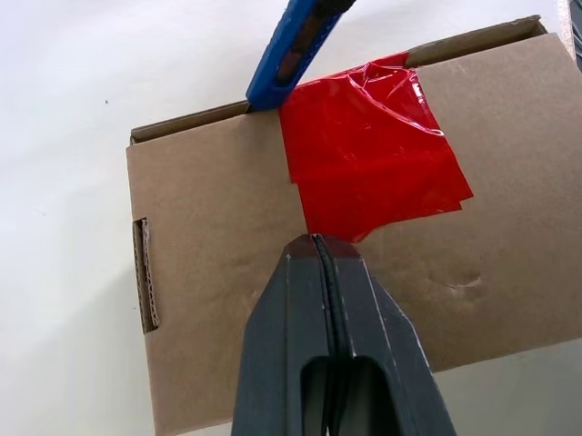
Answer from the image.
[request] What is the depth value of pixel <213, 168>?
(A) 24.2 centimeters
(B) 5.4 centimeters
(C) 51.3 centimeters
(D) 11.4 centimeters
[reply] (D)
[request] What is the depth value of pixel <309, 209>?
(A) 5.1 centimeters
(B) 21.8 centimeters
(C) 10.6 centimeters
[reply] (C)
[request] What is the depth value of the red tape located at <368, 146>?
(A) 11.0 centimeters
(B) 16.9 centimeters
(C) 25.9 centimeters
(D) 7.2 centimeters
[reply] (A)
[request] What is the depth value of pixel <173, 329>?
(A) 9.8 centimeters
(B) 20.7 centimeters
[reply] (A)
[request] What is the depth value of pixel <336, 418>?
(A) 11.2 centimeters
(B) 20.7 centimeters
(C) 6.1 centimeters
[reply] (C)
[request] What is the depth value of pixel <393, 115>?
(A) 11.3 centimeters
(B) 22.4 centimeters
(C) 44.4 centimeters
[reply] (A)
